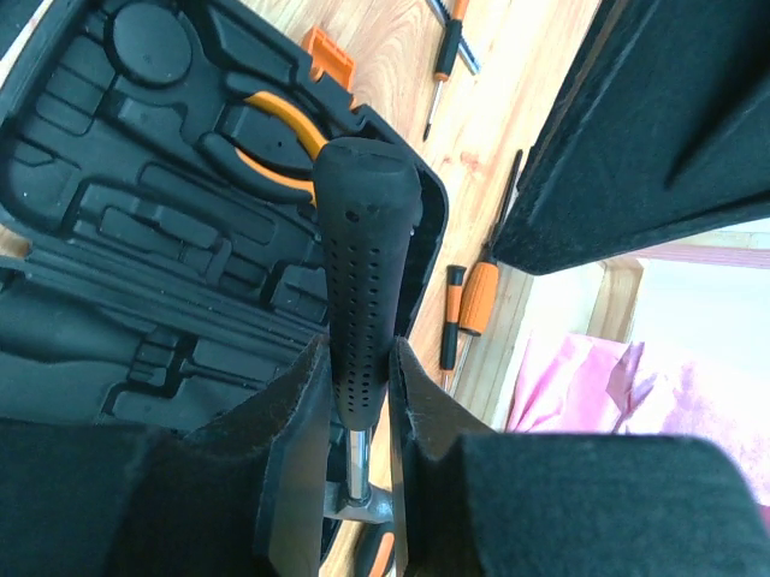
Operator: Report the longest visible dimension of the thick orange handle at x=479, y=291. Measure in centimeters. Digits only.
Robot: 6.5
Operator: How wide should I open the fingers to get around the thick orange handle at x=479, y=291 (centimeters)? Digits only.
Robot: 2.7
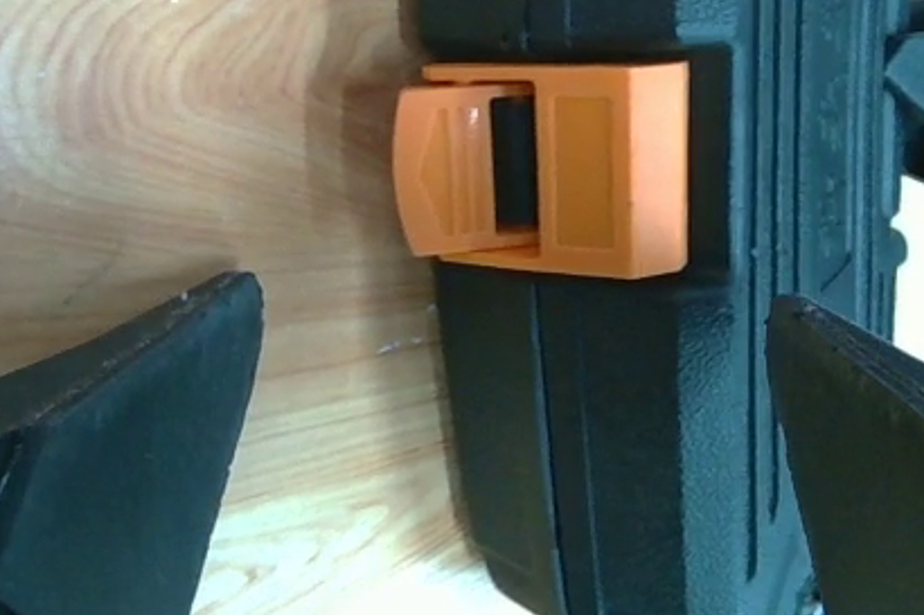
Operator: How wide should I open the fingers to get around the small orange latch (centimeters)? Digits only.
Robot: 5.0
